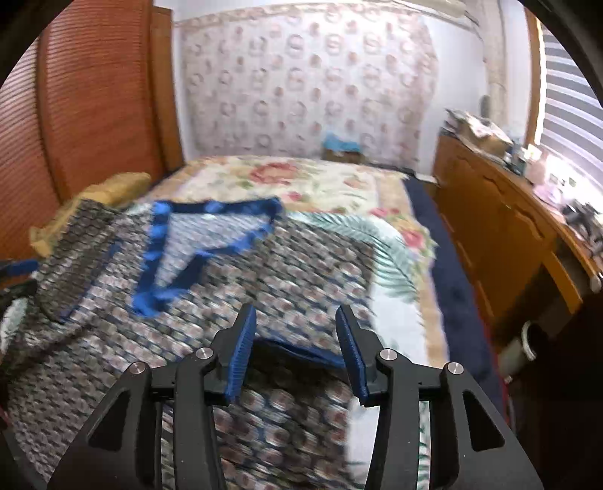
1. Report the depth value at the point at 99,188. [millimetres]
364 mm.
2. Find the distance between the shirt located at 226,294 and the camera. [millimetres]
218 mm.
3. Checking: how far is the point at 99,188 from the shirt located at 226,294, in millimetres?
432 mm.
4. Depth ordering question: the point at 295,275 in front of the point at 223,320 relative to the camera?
No.
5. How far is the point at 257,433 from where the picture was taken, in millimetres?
128 mm.
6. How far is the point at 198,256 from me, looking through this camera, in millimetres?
272 mm.
